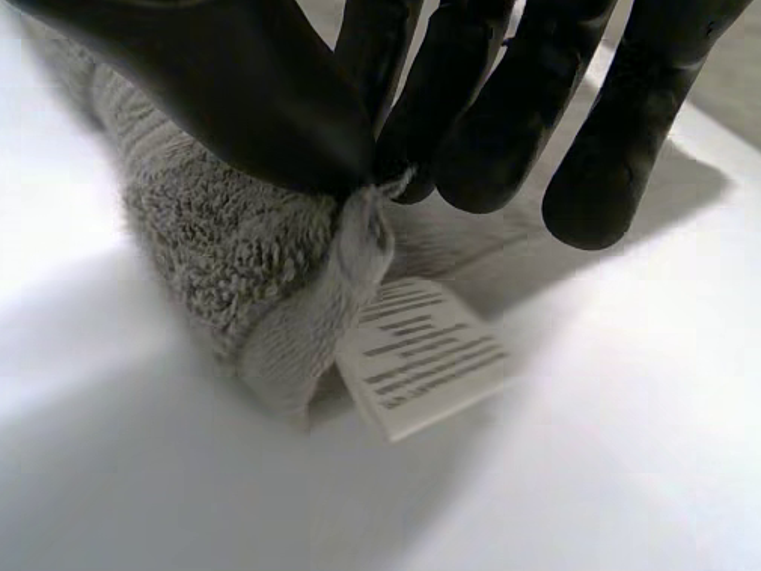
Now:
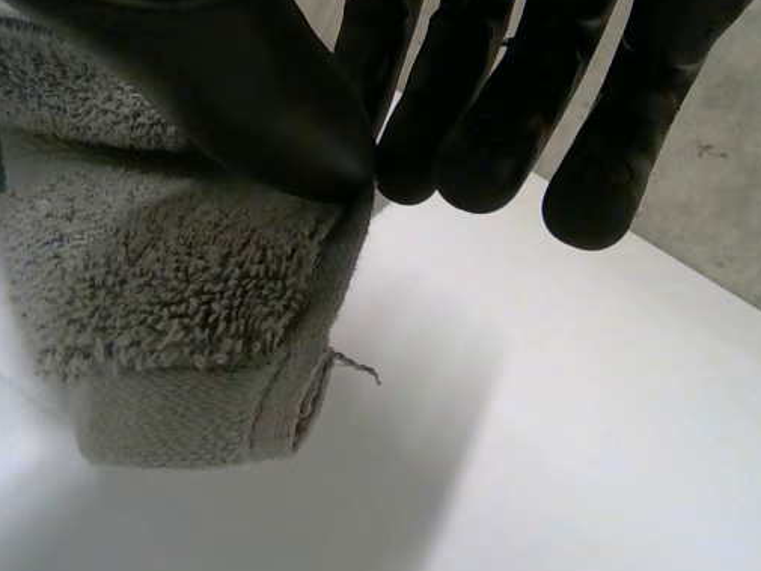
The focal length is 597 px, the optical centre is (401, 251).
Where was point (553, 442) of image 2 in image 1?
out of view
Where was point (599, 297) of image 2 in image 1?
out of view
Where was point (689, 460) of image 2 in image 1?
out of view
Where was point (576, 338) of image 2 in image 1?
out of view
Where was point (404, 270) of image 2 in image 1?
[754, 293]
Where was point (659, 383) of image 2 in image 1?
out of view
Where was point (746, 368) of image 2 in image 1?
out of view
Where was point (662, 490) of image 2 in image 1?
out of view
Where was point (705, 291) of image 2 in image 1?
out of view
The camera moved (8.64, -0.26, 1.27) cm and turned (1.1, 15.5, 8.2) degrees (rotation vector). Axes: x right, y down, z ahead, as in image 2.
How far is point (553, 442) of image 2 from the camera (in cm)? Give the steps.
In image 1: out of view, so can't triangulate
Estimated depth ≈ 24.0 cm
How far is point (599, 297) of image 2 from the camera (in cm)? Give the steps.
In image 1: out of view, so can't triangulate
Estimated depth ≈ 40.0 cm
